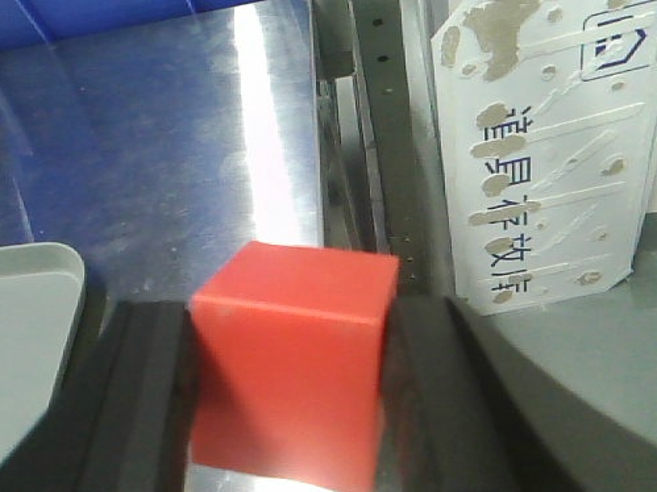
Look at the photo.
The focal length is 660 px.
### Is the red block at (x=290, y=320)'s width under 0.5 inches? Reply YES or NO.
NO

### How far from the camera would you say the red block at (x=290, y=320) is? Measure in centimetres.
about 10.9 centimetres

